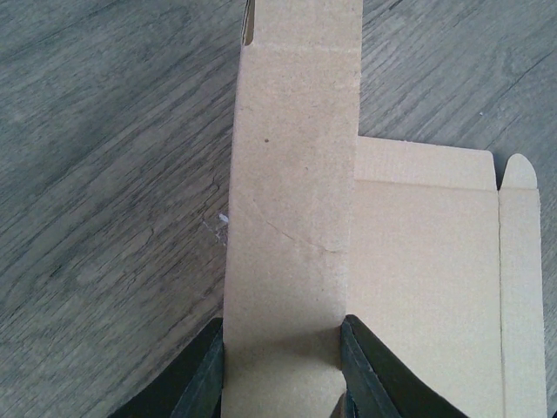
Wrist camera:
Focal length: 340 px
Operator: From this vantage point, how far off is point column 109, row 259? Give it in inches.
Robot: 7.3
Operator: how far is point column 109, row 259 from point column 51, row 198 in real life
Give it in inches.
Robot: 1.7
Operator: In this picture, how far from the camera is point column 204, row 221? Give it in inches.
Robot: 7.9
Operator: Tell me the distance between the camera and point column 105, row 273. Give it in inches.
Robot: 7.3
